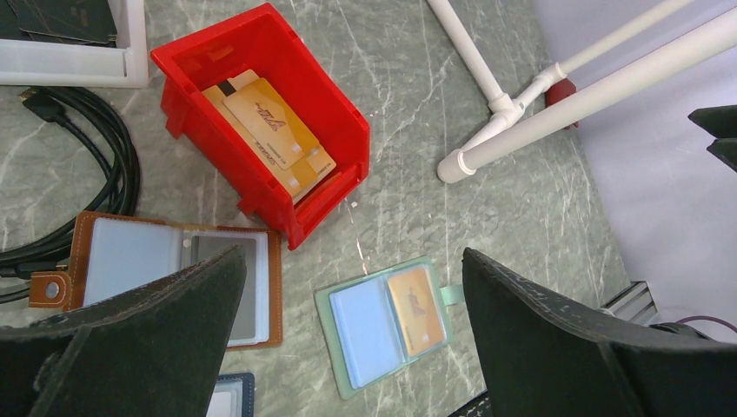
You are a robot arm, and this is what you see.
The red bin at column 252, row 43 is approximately 12.8 cm in width.
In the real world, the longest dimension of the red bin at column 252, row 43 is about 18.4 cm.
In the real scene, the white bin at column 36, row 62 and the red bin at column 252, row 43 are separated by 15.8 cm, point to point.
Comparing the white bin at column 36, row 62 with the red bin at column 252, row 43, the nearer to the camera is the white bin.
